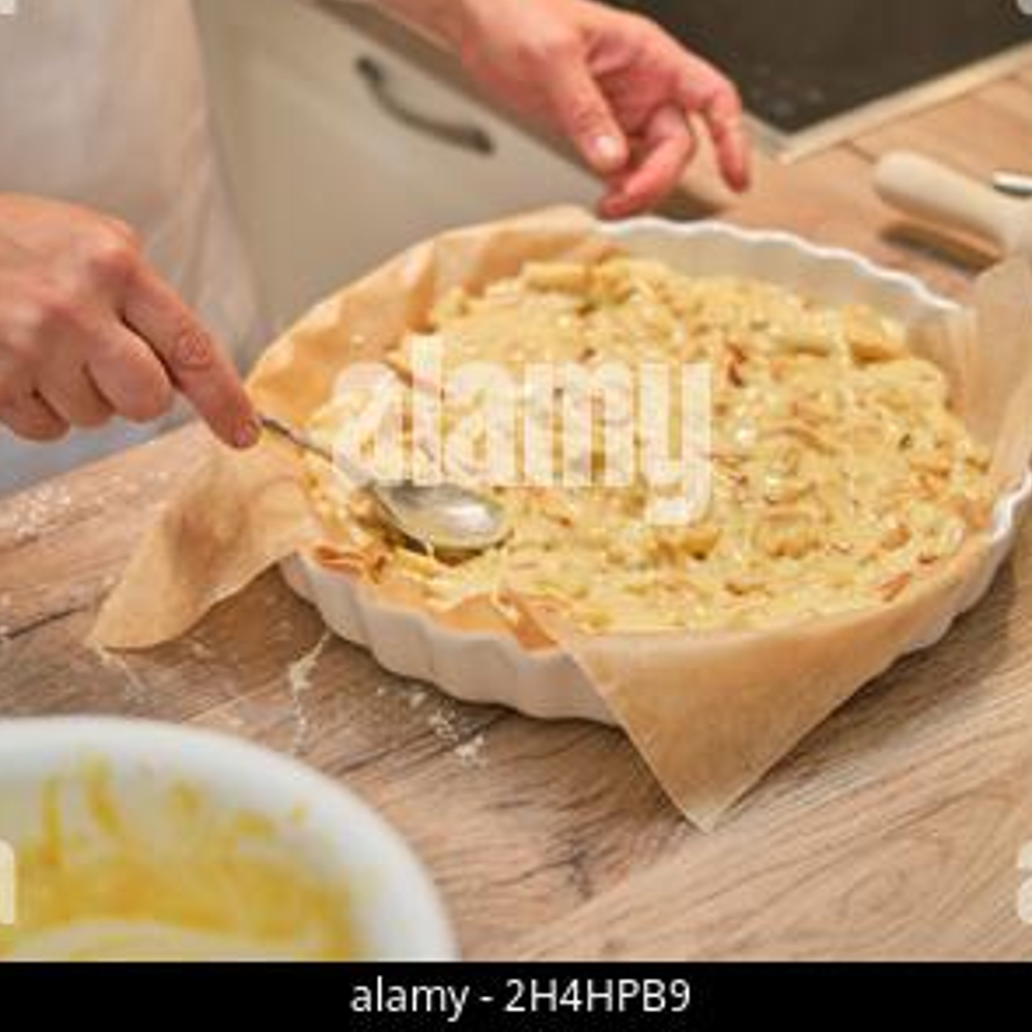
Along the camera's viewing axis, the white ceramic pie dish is 4.1 feet out.
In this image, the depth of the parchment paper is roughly 4.0 feet.
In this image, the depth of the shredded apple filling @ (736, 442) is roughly 4.5 feet.
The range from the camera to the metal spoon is 4.4 feet.
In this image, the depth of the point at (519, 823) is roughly 4.0 feet.
